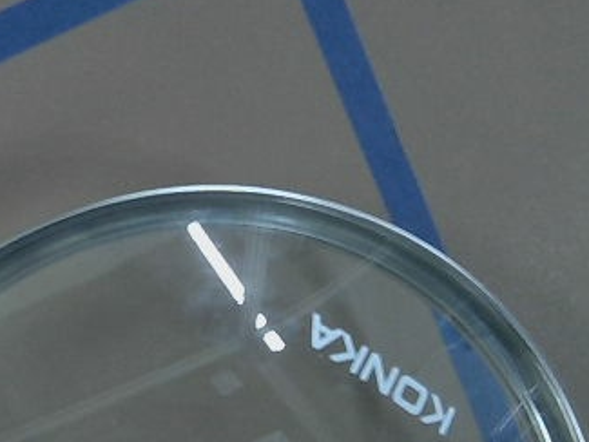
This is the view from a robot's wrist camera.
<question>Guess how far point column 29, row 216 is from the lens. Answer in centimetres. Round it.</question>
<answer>Seen from the camera, point column 29, row 216 lies at a depth of 20 centimetres.</answer>
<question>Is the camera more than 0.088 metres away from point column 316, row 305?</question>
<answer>Yes</answer>
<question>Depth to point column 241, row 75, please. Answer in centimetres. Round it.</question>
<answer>From where the picture was taken, point column 241, row 75 is about 21 centimetres away.</answer>
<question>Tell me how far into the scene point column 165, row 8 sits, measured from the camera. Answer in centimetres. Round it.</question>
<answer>The z-distance from the camera to point column 165, row 8 is 20 centimetres.</answer>
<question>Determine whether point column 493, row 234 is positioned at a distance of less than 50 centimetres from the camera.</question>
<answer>Yes</answer>
